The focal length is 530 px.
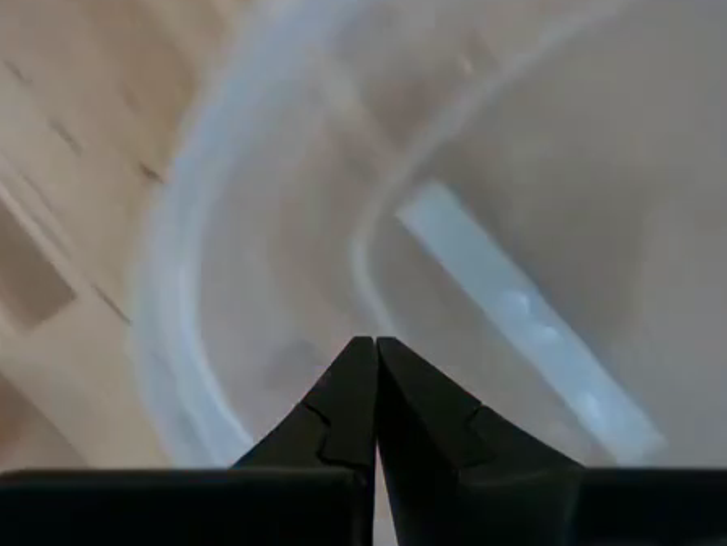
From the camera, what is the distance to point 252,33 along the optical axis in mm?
112

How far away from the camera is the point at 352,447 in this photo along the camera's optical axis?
62mm

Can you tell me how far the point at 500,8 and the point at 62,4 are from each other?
0.094 metres

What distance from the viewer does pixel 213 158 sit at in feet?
0.394

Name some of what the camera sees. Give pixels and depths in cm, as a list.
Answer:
- tupperware (591,220): 12.3 cm

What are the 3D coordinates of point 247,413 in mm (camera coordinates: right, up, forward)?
(-31, -38, 139)

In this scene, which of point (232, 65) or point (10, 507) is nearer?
point (10, 507)

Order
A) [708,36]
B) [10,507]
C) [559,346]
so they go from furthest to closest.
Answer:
1. [559,346]
2. [708,36]
3. [10,507]

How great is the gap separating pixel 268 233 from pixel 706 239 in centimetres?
10.1

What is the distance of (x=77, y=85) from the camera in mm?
116

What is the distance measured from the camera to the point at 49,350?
13.5cm

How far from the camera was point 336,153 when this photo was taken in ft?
0.392

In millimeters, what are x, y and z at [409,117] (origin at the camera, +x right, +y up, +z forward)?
(10, 34, 117)

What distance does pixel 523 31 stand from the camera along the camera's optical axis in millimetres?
111

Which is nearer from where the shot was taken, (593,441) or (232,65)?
(232,65)

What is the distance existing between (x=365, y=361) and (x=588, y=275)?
0.212ft

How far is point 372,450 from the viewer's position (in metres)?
0.063
